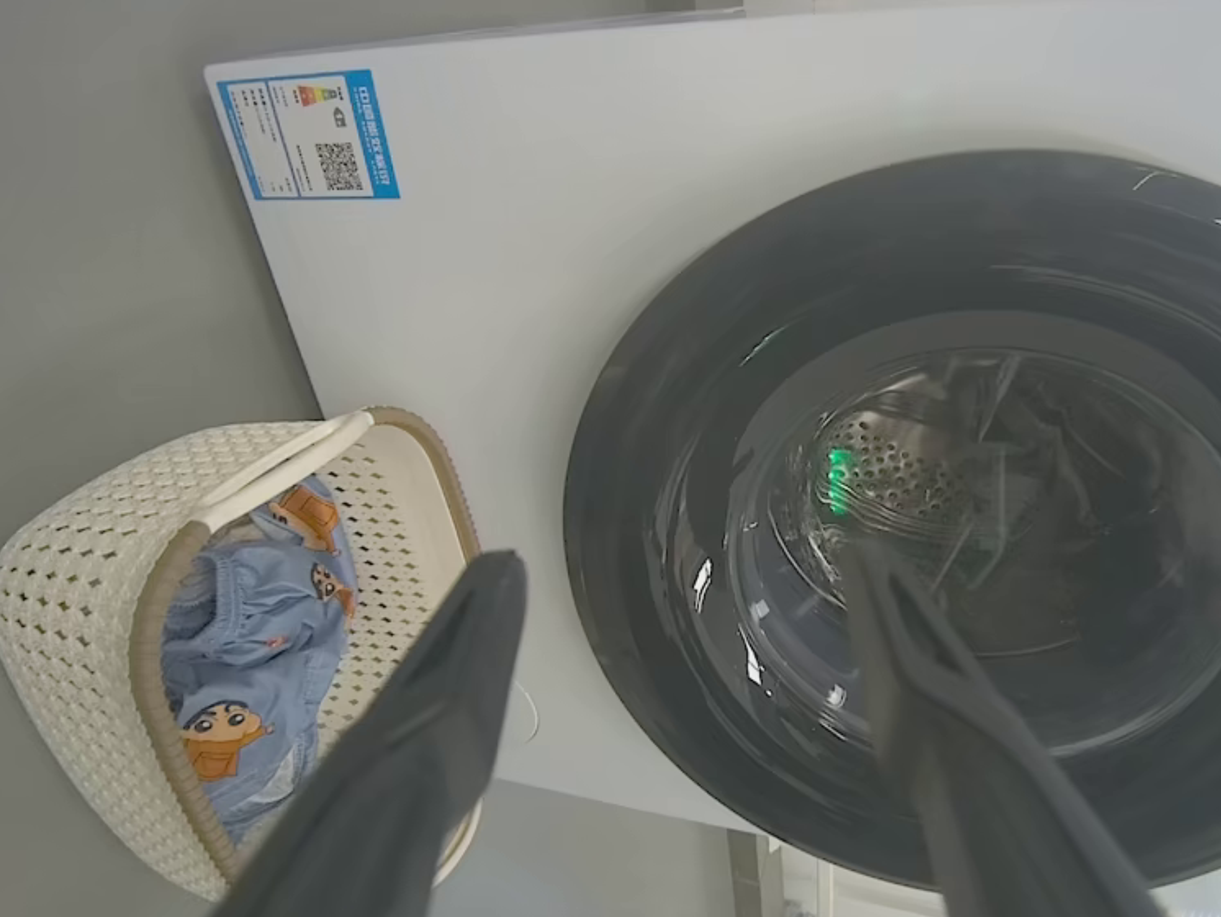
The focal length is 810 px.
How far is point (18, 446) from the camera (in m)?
0.38
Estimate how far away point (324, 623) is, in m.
0.49
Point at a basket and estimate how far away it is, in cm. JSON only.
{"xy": [92, 564], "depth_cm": 34.8}
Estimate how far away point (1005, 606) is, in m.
0.54
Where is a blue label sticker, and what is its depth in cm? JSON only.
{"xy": [303, 118], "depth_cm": 43.6}
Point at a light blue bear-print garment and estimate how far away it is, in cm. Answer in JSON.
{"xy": [252, 629], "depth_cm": 43.5}
